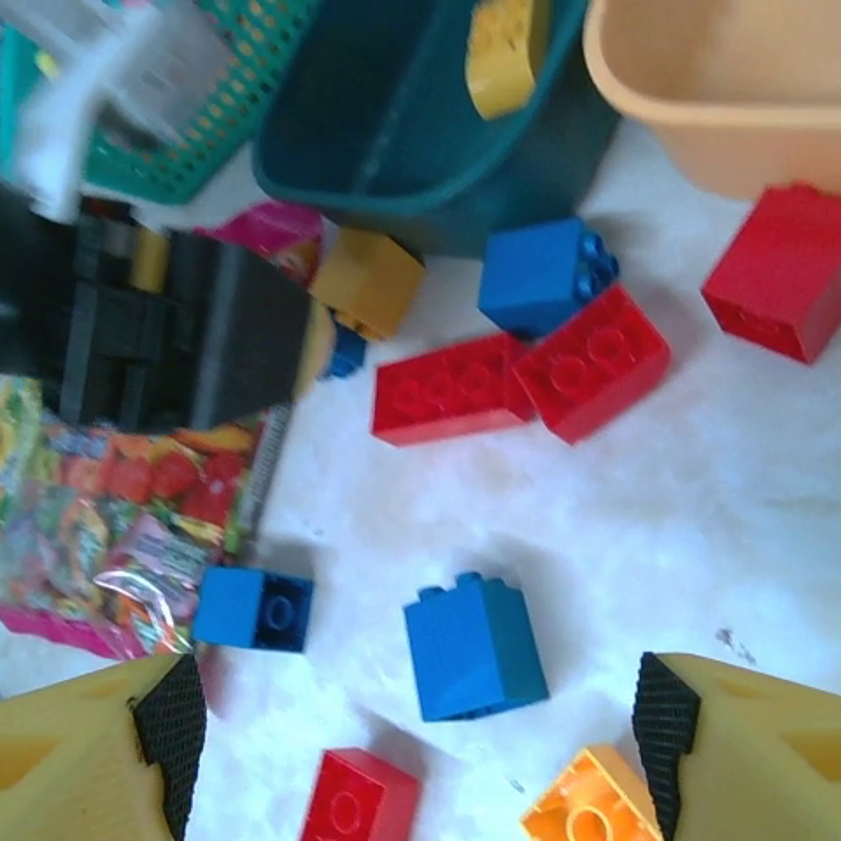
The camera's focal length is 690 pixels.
From the camera's viewpoint, would 'go right of the blue lego @ (473, 649)' be a good hint for finding the hollow blue square brick @ (251, 608)?
=> no
Would a coin placed midway between the hollow blue square brick @ (251, 608) and the blue lego @ (473, 649) be on the left of the blue lego @ (473, 649) in the photo?
=> yes
